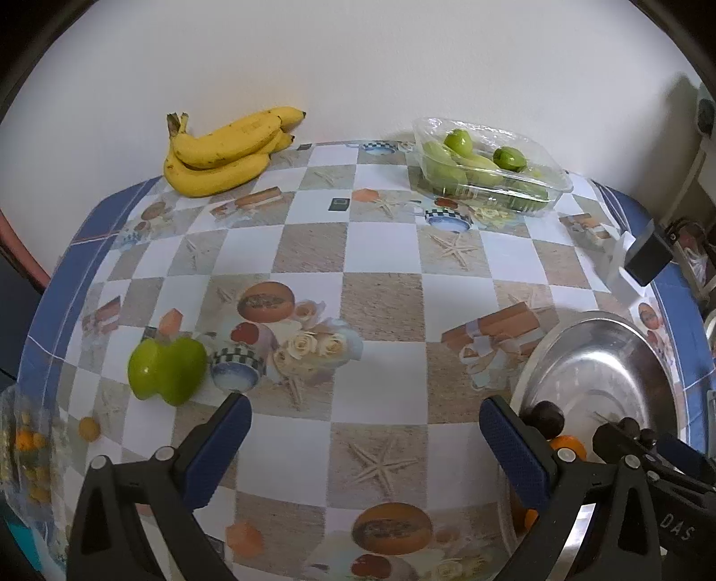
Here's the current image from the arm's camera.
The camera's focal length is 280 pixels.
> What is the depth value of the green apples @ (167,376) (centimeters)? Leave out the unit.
16.5
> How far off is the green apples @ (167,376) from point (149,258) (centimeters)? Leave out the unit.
19.5
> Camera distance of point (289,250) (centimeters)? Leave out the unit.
25.1
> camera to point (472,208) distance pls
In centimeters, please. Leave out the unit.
27.4
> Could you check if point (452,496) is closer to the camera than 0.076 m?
No
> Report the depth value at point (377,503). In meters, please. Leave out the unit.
0.151
